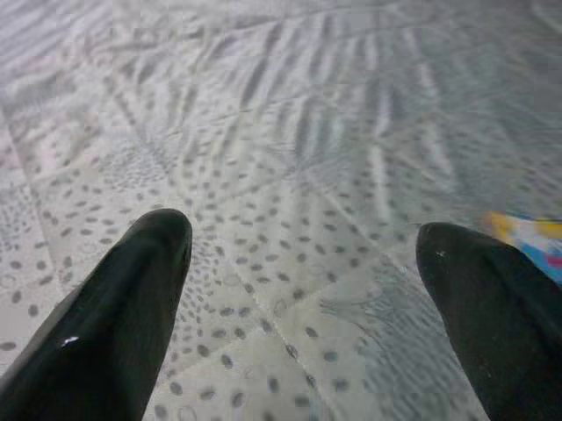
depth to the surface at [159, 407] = 19.0 centimetres
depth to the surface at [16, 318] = 21.7 centimetres
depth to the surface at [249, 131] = 35.4 centimetres
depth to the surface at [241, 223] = 27.6 centimetres
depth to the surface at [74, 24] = 49.7 centimetres
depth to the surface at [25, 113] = 35.5 centimetres
